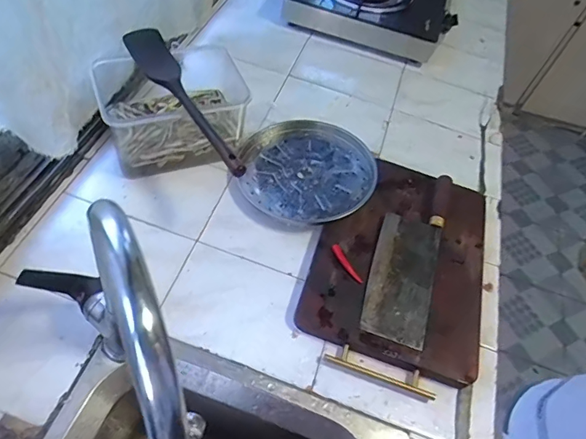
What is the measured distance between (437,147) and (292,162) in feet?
0.892

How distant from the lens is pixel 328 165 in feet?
2.558

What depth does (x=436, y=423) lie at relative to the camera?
1.911 feet

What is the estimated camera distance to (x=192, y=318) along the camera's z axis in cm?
60.2

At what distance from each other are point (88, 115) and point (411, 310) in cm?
56.4

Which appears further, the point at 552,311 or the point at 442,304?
the point at 552,311

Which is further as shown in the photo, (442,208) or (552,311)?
(552,311)

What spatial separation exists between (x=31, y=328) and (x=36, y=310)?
2.3cm

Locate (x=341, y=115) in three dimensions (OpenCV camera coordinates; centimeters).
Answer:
(9.3, -20.3, 89.3)

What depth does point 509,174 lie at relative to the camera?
186.5 cm

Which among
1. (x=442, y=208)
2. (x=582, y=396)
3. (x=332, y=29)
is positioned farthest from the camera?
(x=332, y=29)

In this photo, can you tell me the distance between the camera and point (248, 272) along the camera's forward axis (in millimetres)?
660

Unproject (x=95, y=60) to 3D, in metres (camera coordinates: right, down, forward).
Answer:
(-0.299, -0.241, 0.681)

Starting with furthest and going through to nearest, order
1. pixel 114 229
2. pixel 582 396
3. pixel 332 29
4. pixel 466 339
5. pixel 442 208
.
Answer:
pixel 332 29 > pixel 442 208 > pixel 466 339 > pixel 582 396 > pixel 114 229

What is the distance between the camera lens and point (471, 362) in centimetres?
61.8

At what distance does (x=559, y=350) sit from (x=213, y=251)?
4.195ft

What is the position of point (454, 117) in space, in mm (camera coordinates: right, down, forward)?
(315, -200, 907)

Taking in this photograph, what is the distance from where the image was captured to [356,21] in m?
0.948

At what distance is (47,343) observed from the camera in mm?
561

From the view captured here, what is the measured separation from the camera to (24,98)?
0.544m

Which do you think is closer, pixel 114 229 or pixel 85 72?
pixel 114 229

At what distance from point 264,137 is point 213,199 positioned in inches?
6.04

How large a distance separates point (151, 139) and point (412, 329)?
47.6 centimetres
